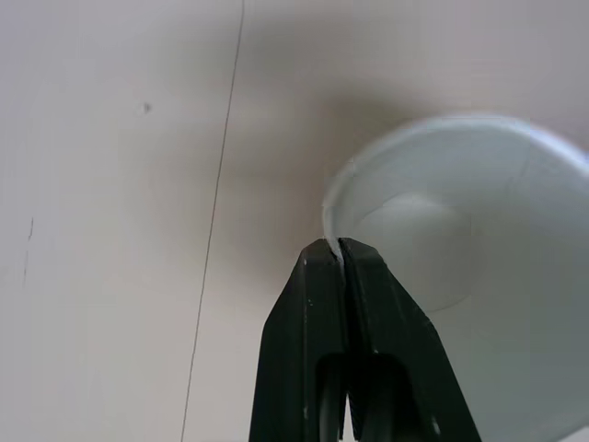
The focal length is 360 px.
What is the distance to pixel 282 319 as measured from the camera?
0.066 m

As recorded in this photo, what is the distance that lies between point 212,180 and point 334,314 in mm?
172

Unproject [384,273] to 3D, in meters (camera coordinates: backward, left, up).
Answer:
(-0.072, -0.018, -0.010)

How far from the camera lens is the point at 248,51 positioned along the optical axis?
212 mm

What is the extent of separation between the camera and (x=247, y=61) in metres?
0.213

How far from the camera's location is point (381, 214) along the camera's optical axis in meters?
0.138

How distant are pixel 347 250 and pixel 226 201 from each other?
14.6cm

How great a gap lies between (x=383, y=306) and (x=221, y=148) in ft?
0.576

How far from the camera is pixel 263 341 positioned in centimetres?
6.4

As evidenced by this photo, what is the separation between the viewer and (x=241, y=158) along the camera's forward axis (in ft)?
0.701

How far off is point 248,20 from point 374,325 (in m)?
0.207

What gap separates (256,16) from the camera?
0.690ft

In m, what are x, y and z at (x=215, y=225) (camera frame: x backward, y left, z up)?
(-0.219, 0.047, -0.002)

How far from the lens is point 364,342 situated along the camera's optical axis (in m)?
0.060

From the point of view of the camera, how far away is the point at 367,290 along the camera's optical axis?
68mm

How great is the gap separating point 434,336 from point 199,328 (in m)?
0.186

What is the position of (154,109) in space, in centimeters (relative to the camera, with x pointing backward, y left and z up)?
(-23.6, 9.2, 7.4)
